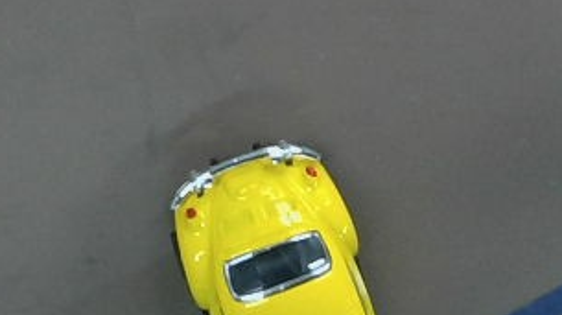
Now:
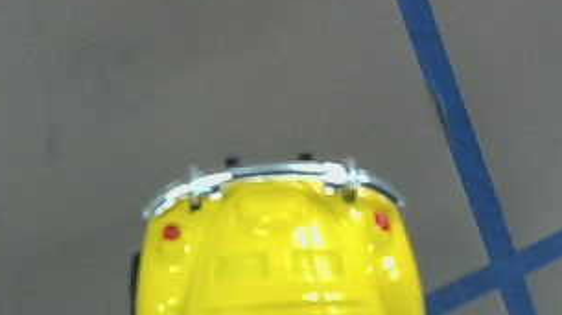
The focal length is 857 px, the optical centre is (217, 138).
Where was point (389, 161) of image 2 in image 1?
[545, 126]
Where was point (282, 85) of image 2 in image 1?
[416, 50]
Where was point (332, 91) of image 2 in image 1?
[475, 51]
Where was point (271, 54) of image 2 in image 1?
[402, 15]
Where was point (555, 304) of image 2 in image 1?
out of view
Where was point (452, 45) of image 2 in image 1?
out of view
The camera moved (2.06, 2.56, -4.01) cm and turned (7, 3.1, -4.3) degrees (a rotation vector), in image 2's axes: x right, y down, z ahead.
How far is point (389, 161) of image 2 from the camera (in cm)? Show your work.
In image 1: (545, 126)
Lens distortion: small
Corrected for the turn = (545, 126) rotated by (-7, -3.1, 4.3) degrees = (491, 253)
Parallax in x = 491 − 389 = 102 px
Pixels from centre = 491 − 217 = 274 px
Depth = (focal length × move right − pixels from centre × move ahead) / parallax = (857 × 2.06 − 274 × (-4.01)) / 102 = (1765.42 − (-1098.74)) / 102 = 2864.16 / 102 = 28.1 cm
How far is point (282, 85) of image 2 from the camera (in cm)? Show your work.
In image 1: (416, 50)
Lens distortion: small
Corrected for the turn = (416, 50) rotated by (-7, -3.1, 4.3) degrees = (369, 169)
Parallax in x = 369 − 282 = 87 px
Pixels from centre = 369 − 217 = 152 px
Depth = (focal length × move right − pixels from centre × move ahead) / parallax = (857 × 2.06 − 152 × (-4.01)) / 87 = (1765.42 − (-609.52)) / 87 = 2374.94 / 87 = 27.3 cm
